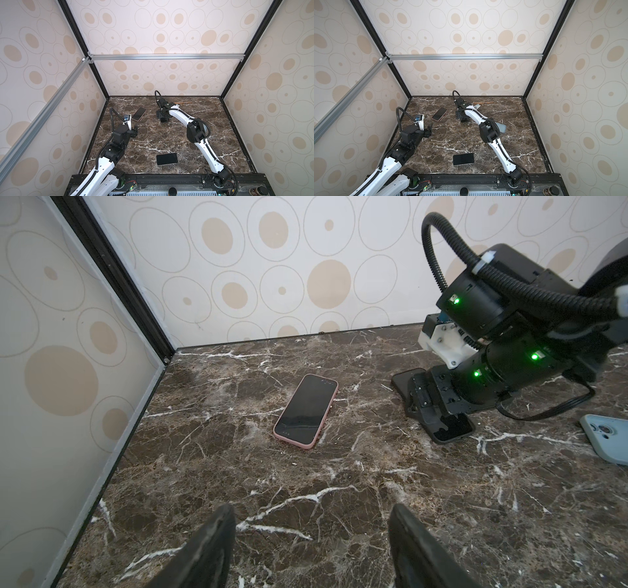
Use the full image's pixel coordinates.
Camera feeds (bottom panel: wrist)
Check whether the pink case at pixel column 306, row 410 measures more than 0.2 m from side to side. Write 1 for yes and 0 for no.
0

